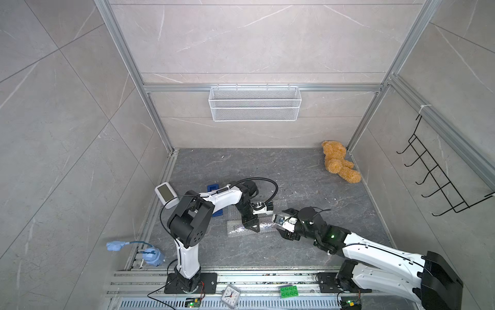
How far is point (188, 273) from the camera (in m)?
0.617
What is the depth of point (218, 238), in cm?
86.8
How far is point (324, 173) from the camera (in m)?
1.113
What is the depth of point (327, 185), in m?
1.052
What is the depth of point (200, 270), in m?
0.670
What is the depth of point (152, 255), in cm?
73.8
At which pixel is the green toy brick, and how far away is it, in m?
(290, 291), 0.701 m
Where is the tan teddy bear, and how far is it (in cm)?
(333, 164), 95.4 cm
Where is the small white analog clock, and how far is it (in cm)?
(230, 295), 70.7 cm
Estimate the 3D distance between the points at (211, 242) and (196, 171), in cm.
43.1
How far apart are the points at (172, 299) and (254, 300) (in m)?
0.318
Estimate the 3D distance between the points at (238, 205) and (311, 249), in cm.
39.1
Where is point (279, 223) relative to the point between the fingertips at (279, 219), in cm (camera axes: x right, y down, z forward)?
-2.1, -2.6, -13.4
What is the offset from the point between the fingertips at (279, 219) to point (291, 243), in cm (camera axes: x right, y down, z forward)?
6.2, 11.9, 4.6
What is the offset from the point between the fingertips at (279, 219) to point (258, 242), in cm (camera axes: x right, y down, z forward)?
-8.7, 11.5, 4.7
